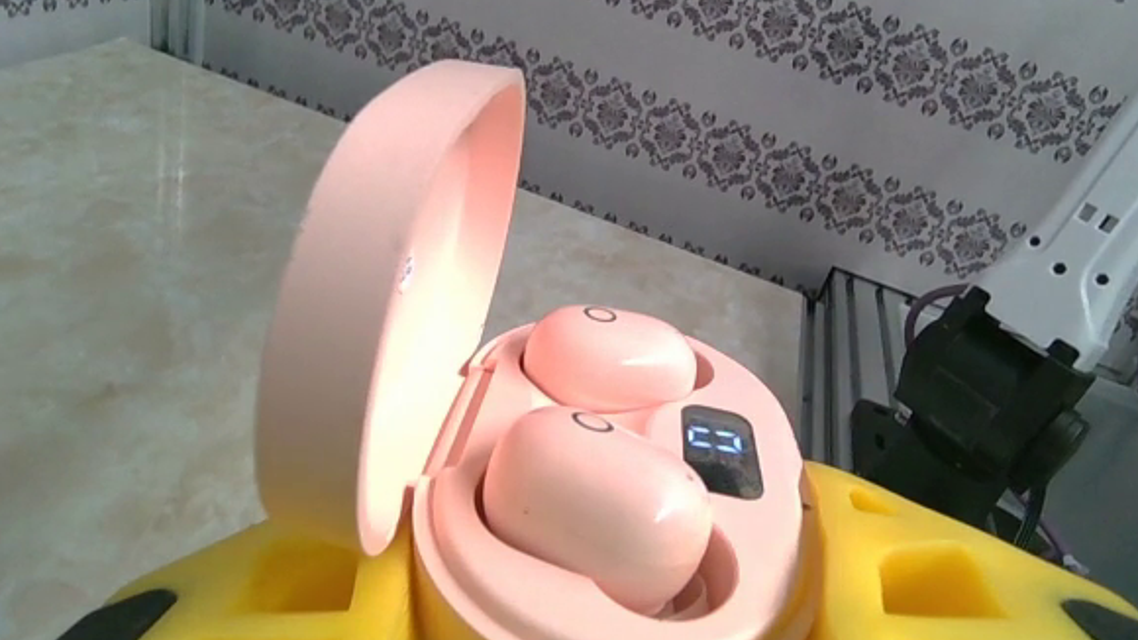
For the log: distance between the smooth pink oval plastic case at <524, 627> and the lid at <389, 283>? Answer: 1.2 inches
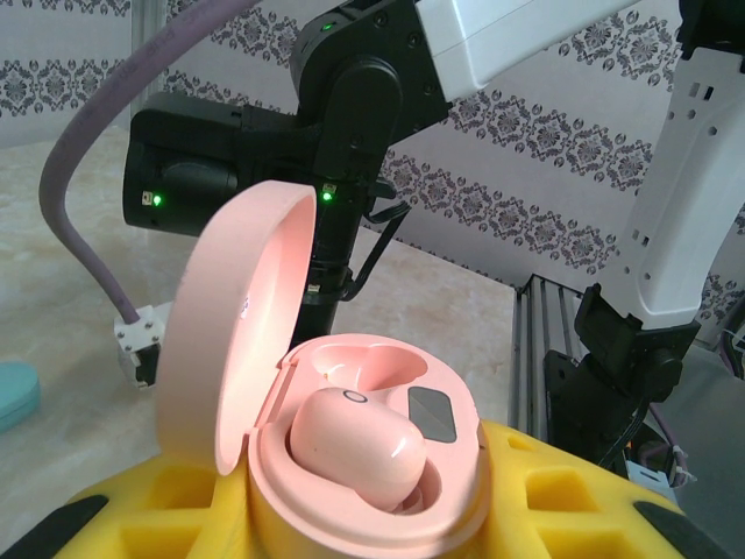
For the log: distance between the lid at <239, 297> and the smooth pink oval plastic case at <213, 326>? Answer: 0.2 inches
